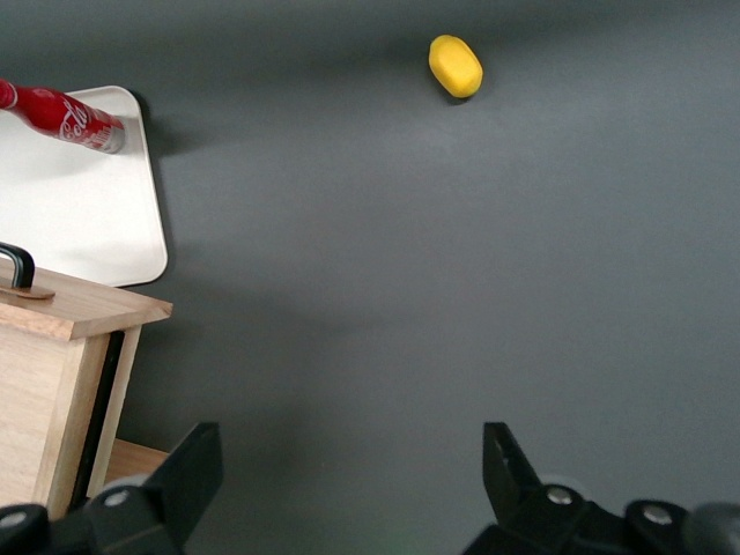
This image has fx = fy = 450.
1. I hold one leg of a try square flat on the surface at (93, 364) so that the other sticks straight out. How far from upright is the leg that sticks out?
about 85 degrees
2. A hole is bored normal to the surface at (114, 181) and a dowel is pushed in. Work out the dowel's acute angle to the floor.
about 90 degrees
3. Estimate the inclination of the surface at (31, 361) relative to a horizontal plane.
about 7 degrees
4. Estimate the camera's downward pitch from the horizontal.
about 85 degrees
